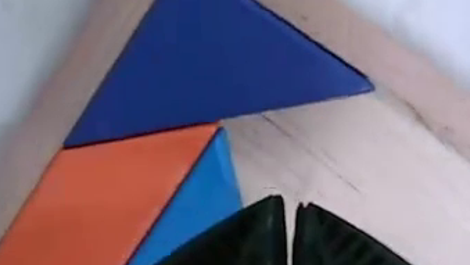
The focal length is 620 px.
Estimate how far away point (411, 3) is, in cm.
13.0
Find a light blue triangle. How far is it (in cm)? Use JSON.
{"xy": [186, 212], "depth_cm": 13.7}
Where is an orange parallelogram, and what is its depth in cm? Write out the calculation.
Position in the image: (89, 212)
Endpoints: (37, 189), (132, 253)
Size in pixels = sqrt((132 - 37)^2 + (253 - 189)^2) = 115 px
True size: about 2.4 cm
Depth = focal length * true size / size in pixels = 620 * 2.4 / 115 = 12.9 cm
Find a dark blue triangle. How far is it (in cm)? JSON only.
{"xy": [214, 53], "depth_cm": 12.3}
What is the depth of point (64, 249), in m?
0.138
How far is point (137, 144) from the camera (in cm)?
13.1
